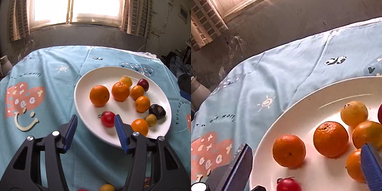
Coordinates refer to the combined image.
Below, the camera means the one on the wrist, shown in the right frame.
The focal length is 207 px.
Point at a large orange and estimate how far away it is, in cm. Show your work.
Location: (289, 151)
Endpoints: (272, 147), (305, 155)
Apparent size = sqrt((305 - 272)**2 + (155 - 147)**2) = 34 px
Physical size ~ 4.7 cm
Depth = focal length * physical size / apparent size = 207 * 4.7 / 34 = 28.6 cm
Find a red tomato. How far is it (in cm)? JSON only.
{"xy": [289, 189], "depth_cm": 22.4}
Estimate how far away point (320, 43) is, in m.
0.555
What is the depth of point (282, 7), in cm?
104.0
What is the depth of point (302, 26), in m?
1.086
